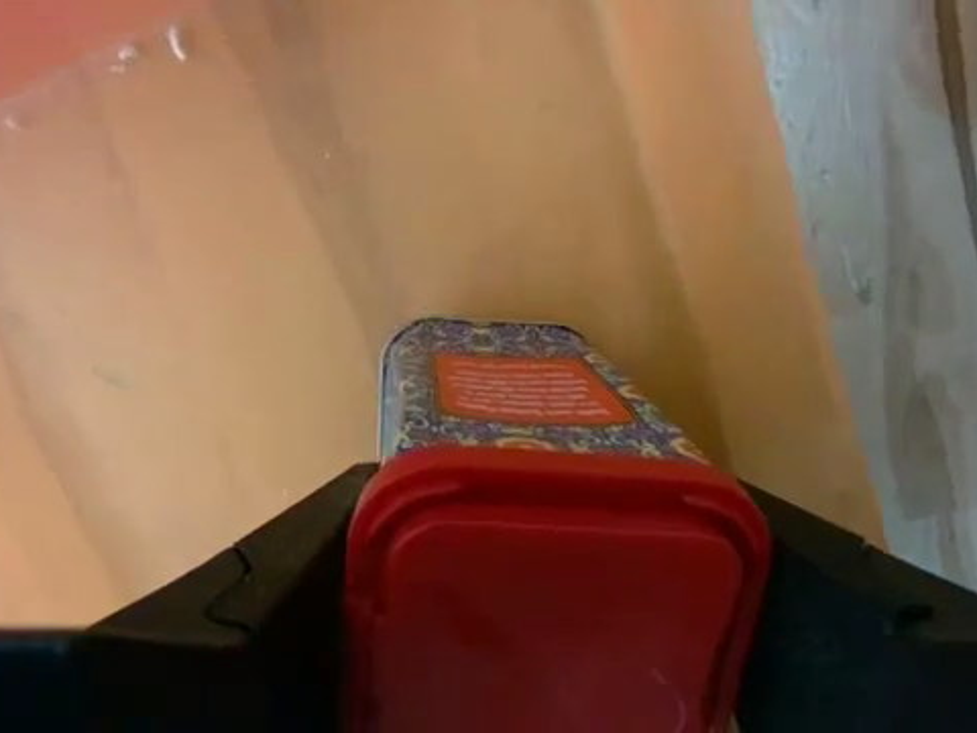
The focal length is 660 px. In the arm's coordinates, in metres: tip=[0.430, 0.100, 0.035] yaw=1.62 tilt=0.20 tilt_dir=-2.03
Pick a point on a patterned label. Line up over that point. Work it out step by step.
Patterned label: pixel (526, 389)
Where the gripper would land: (526, 487)
Offset right in the picture ≈ 0.000 m
Offset up in the picture ≈ 0.019 m
Picture right, in the arm's axes = (cos(yaw), sin(yaw)) = (cos(1.62), sin(1.62)) = (-0.049, 0.999)
Picture up, in the arm's axes = (-sin(yaw), cos(yaw)) = (-0.999, -0.049)
Move = offset right * picture right + offset up * picture up = 0.000 * (-0.049, 0.999) + 0.019 * (-0.999, -0.049) = (-0.019, -0.001) m
Target = tip + move = (0.430, 0.100) + (-0.019, -0.001) = (0.411, 0.099) m
Length of the move = sqrt((-0.019)^2 + (-0.001)^2) = 0.019 m
Lined up before moving (within 0.02 m)? 0.019 < 0.02, so yes
